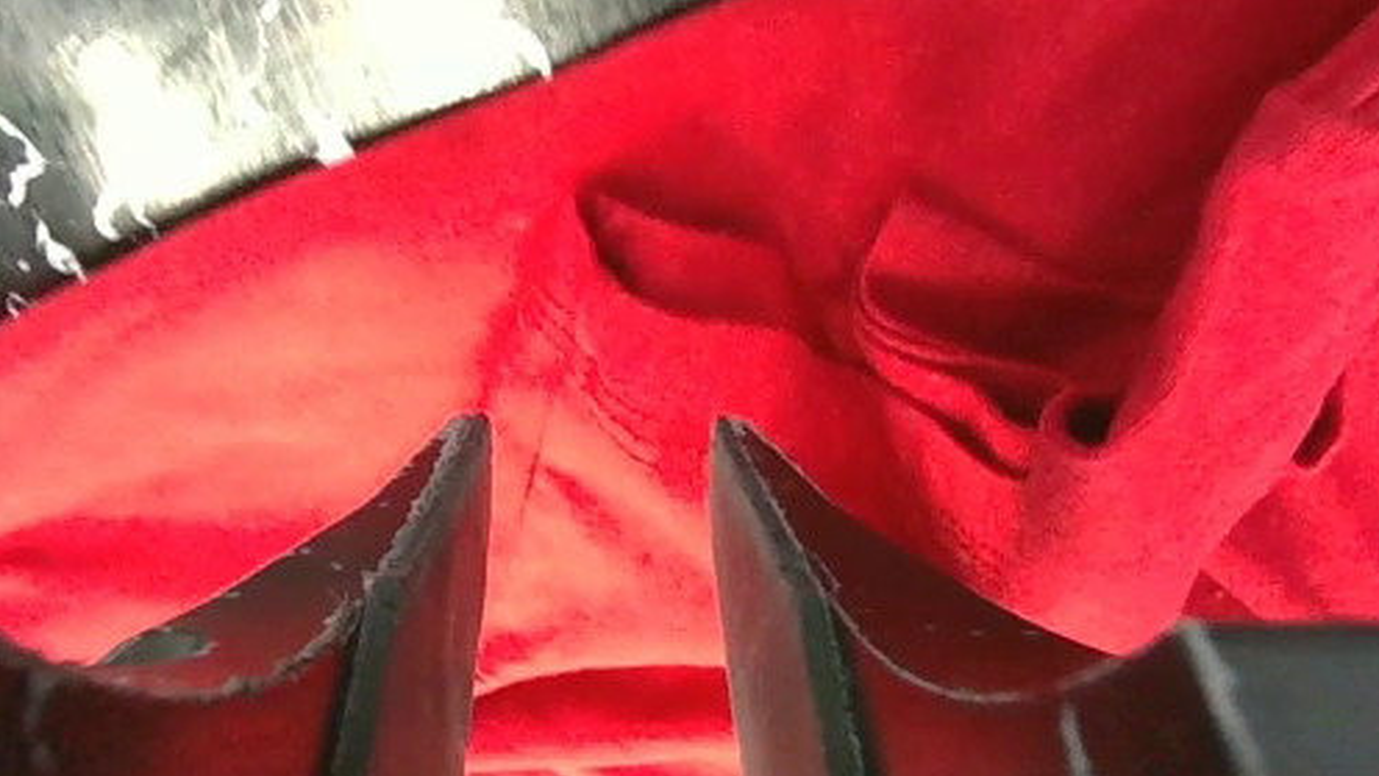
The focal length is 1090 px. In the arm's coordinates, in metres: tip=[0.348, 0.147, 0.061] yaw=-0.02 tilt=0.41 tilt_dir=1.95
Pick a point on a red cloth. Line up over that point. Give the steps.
Red cloth: pixel (1063, 215)
Where the gripper would land: (634, 314)
Offset right in the picture ≈ 0.067 m
Offset up in the picture ≈ 0.017 m
Picture right, in the arm's axes = (cos(yaw), sin(yaw)) = (cos(-0.02), sin(-0.02)) = (1.000, -0.020)
Picture up, in the arm's axes = (-sin(yaw), cos(yaw)) = (0.020, 1.000)
Move = offset right * picture right + offset up * picture up = 0.067 * (1.000, -0.020) + 0.017 * (0.020, 1.000) = (0.067, 0.016) m
New position = tip + move = (0.348, 0.147) + (0.067, 0.016) = (0.415, 0.163) m
Length of the move = sqrt(0.067^2 + 0.016^2) = 0.069 m
Lined up to begin with (within 0.02 m)? 0.069 >= 0.02, so no
